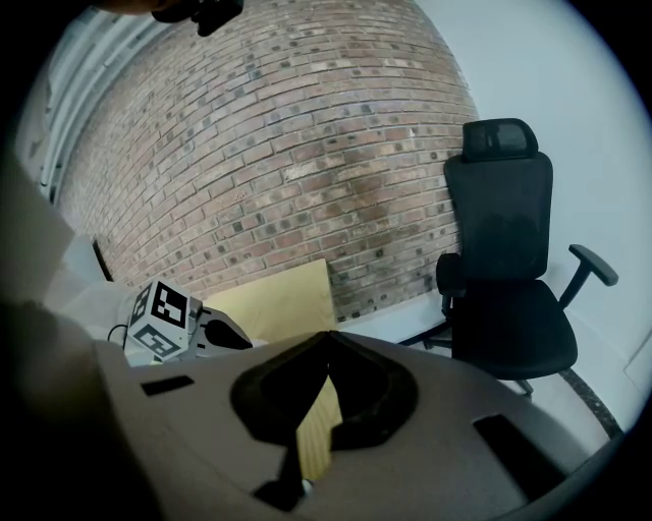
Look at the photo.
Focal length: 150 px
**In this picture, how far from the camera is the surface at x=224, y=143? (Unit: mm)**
454 mm.

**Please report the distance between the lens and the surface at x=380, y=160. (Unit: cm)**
52.9 cm.

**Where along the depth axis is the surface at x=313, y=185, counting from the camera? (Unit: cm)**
54.8 cm.

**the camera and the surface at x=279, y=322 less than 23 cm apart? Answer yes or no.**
No.

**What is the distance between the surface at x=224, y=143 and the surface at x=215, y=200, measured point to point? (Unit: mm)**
232 mm.

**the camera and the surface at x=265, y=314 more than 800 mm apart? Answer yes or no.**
No.

